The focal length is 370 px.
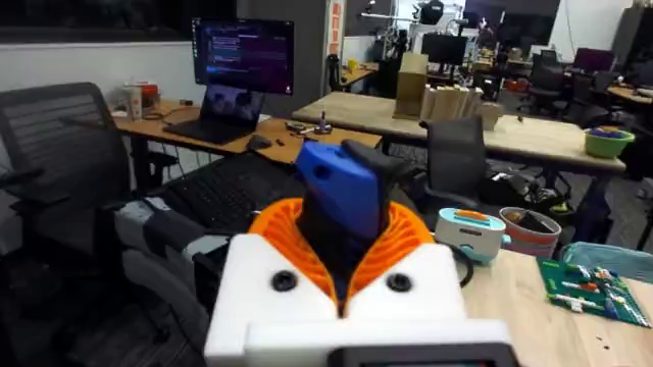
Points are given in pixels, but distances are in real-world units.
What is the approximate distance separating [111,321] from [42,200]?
0.795 metres

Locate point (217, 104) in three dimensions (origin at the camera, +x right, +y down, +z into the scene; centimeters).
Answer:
(-58.5, -38.1, 193.4)

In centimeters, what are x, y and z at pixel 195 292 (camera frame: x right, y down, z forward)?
(-15.7, 13.3, 43.3)

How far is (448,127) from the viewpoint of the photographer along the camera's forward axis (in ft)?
6.252

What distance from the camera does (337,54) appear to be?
11.231 feet

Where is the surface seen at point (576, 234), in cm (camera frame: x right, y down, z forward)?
(149.8, 34.9, 227.1)

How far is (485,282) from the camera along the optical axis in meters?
0.736

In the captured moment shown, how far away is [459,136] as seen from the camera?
6.350ft

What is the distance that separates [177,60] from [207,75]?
0.743 meters

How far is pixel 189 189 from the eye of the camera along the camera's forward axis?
96.9 centimetres

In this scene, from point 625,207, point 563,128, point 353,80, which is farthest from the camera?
point 353,80

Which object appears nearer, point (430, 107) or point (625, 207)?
point (430, 107)

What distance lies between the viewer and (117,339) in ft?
5.356

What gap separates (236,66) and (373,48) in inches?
185.57

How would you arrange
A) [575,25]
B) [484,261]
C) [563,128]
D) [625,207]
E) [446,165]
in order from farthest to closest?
[575,25] > [625,207] > [563,128] > [446,165] > [484,261]

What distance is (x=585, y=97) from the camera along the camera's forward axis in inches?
177.03

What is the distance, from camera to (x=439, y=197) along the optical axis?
1718 mm

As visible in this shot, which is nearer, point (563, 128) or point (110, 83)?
point (110, 83)

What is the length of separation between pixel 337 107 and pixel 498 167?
54.43 inches

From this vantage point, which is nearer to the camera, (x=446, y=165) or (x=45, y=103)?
(x=45, y=103)

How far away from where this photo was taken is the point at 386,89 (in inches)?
195.96

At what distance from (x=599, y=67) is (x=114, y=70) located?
5970 mm

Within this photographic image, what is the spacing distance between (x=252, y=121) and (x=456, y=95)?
1252 mm
